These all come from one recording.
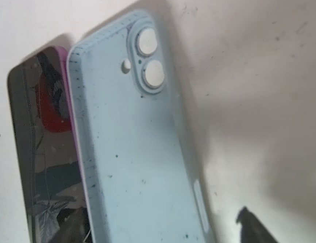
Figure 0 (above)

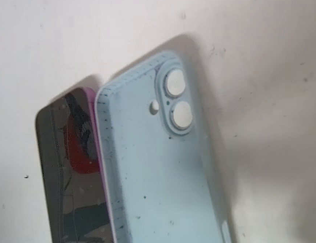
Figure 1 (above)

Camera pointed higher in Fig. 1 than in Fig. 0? yes
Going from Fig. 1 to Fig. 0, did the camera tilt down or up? down
